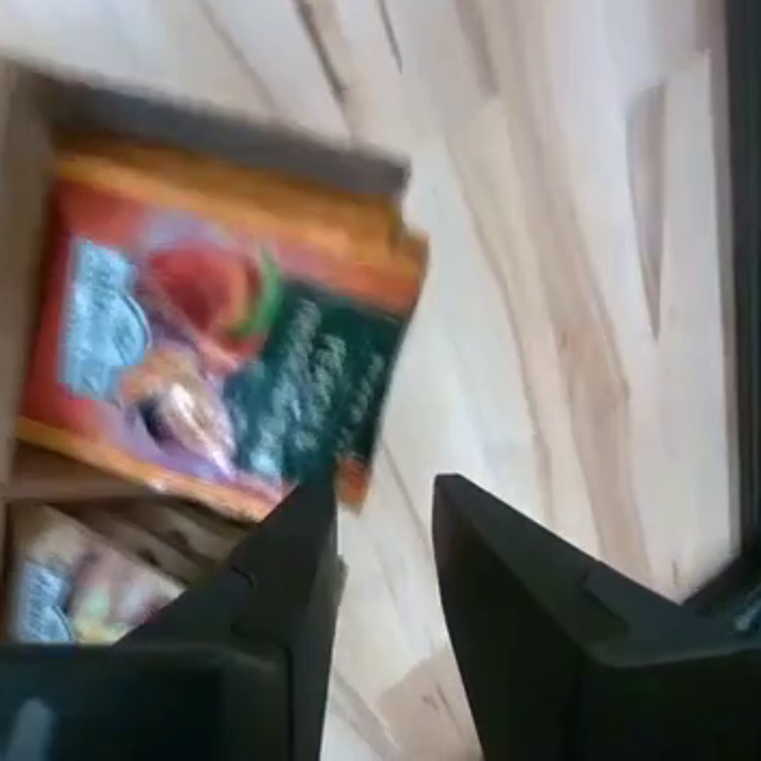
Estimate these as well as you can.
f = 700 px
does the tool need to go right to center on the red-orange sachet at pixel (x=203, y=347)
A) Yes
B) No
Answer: B
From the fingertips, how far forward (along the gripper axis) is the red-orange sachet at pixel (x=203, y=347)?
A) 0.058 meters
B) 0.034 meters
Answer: B
